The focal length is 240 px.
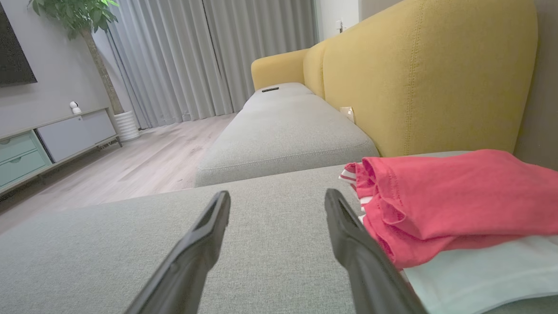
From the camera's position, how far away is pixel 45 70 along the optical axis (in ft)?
7.977

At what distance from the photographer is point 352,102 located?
0.956m

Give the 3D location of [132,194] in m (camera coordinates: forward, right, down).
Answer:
(1.446, -0.925, 0.238)

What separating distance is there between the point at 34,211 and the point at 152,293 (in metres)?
2.170

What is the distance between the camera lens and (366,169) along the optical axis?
0.255m

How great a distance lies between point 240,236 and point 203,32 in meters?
3.850

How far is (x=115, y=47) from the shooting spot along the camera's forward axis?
11.613ft

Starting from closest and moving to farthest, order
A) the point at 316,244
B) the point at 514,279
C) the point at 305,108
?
the point at 514,279
the point at 316,244
the point at 305,108

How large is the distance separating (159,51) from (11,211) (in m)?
2.809

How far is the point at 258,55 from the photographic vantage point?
3595 mm

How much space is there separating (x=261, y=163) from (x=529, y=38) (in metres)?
0.661

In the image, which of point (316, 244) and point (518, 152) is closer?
point (316, 244)

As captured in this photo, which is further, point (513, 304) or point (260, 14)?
point (260, 14)

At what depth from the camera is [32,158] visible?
1802mm

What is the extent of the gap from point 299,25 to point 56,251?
12.405 feet

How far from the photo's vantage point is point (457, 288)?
0.552ft

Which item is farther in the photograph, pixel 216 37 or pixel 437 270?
pixel 216 37

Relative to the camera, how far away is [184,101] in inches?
149.98

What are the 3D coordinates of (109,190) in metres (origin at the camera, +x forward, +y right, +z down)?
(1.569, -1.174, 0.233)

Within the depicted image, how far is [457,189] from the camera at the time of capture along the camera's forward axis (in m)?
0.193

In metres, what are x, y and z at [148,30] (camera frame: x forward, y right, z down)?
(3.474, -1.881, -1.817)

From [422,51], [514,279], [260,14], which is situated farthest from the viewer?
[260,14]

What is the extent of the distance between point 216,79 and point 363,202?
12.498 feet
